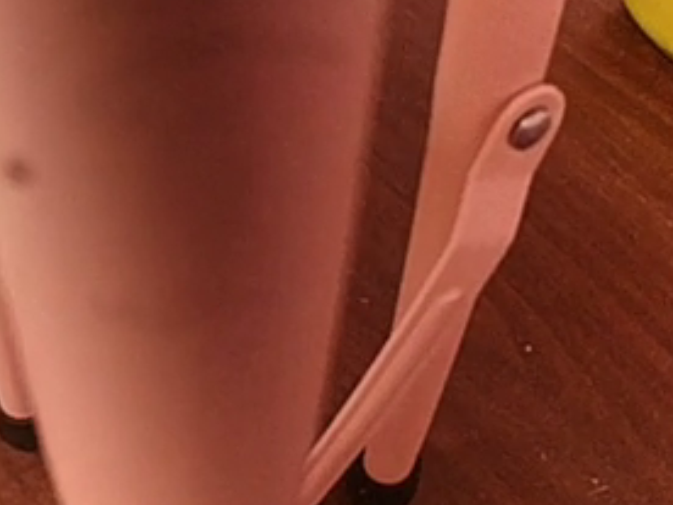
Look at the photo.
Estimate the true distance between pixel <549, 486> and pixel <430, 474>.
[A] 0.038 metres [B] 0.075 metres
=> [A] 0.038 metres
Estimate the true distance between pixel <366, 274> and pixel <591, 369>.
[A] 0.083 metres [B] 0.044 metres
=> [A] 0.083 metres
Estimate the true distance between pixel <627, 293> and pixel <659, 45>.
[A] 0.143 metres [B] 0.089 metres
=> [A] 0.143 metres
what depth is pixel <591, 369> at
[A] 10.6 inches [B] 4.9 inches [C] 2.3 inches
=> [A] 10.6 inches
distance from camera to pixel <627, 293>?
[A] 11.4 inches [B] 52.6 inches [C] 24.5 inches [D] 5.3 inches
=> [A] 11.4 inches
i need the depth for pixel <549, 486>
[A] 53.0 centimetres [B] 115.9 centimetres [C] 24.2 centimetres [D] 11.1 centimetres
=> [C] 24.2 centimetres
